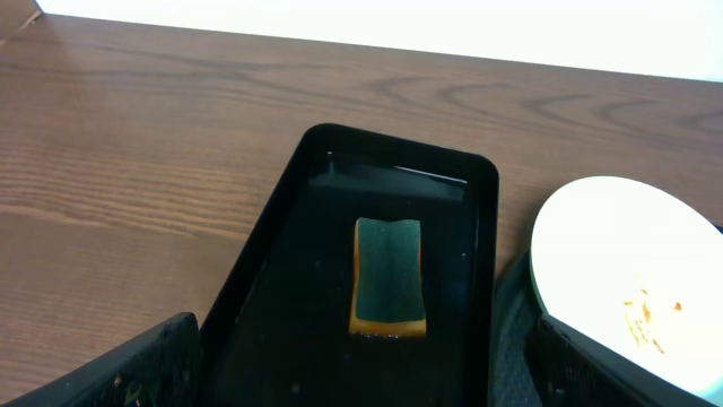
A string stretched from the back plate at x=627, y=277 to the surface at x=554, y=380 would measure 27.9 cm.
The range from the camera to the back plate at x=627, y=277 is 30.0 cm.
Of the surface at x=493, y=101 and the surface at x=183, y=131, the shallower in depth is the surface at x=183, y=131.
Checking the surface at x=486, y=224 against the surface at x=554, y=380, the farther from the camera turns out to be the surface at x=486, y=224.
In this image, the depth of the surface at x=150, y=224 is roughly 32.6 cm.
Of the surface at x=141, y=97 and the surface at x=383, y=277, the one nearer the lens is the surface at x=383, y=277.
